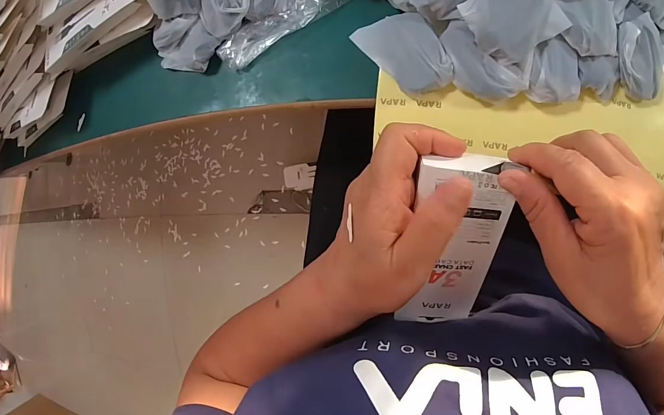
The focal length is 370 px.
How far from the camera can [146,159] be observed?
1.247m

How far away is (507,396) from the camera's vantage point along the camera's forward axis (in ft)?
0.520

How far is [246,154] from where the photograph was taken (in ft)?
3.664

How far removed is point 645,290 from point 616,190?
0.064m

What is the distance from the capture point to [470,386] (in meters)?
0.168

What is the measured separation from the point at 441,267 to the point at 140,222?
4.297 ft

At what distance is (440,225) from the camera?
177mm

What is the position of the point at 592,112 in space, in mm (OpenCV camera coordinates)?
(197, -84, 225)

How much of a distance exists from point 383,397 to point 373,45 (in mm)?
234

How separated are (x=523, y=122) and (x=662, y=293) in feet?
0.523

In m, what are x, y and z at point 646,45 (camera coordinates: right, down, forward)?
(0.230, -0.141, 0.182)

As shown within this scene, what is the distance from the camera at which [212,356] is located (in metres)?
0.299

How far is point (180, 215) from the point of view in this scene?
120.0cm

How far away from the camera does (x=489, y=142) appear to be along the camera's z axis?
0.253 meters

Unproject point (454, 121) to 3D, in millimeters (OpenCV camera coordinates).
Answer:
(89, -67, 258)

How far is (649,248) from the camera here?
0.443 ft
